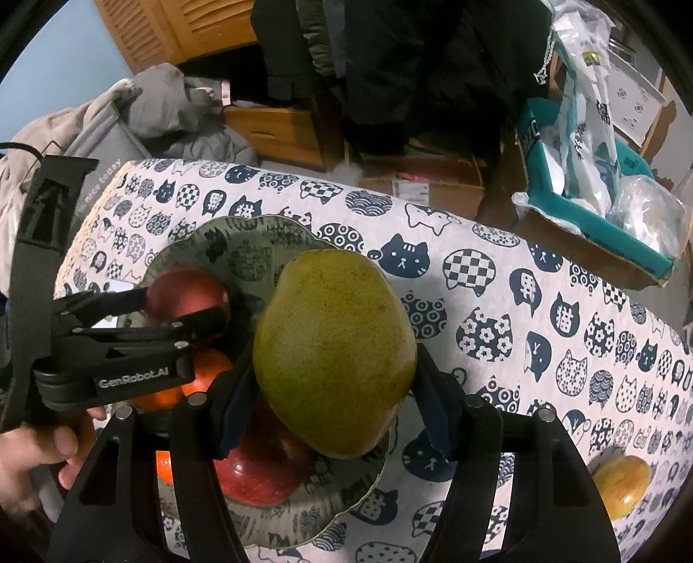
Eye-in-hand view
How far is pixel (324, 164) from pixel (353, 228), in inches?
22.4

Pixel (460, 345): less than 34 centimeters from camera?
yes

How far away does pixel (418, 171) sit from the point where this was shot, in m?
0.560

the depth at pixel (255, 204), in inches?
9.6

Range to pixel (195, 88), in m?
0.512

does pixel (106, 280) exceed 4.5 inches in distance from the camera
yes

